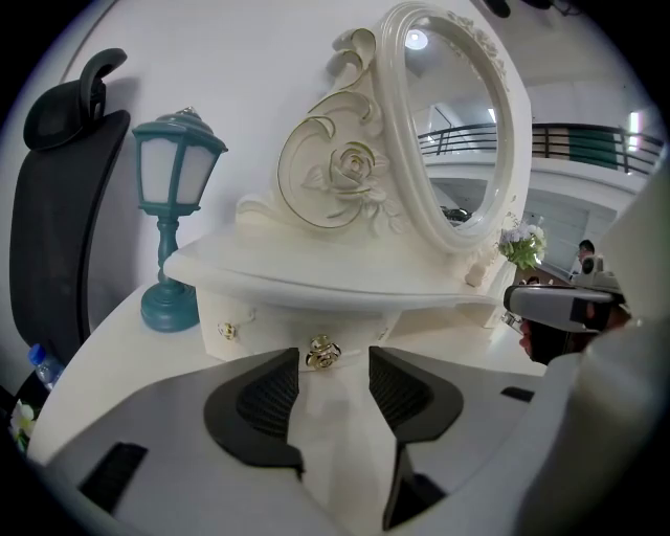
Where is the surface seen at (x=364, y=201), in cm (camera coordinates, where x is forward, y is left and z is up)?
(19.9, -4.1, 9.0)

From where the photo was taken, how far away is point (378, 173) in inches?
7.54

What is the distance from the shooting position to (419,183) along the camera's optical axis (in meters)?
0.203

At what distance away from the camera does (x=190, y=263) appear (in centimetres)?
6.3

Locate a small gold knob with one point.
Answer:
[322, 354]

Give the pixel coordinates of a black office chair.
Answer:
(63, 208)

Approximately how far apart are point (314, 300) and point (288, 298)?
0.044 feet

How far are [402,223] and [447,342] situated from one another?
21.9 centimetres

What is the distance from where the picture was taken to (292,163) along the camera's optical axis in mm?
152

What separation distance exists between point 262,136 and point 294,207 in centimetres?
10.4

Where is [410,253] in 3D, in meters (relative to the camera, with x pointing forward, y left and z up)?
(0.270, -0.140, 0.027)

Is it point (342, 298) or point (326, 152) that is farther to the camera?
point (326, 152)

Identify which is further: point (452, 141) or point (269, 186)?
point (452, 141)

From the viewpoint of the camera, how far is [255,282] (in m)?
0.073

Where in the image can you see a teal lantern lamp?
[173,226]

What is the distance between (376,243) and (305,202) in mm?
122

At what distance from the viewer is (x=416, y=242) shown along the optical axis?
10.40 inches

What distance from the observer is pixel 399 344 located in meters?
0.189

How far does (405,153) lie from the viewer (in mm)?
178

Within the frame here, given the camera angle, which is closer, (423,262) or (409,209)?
(409,209)
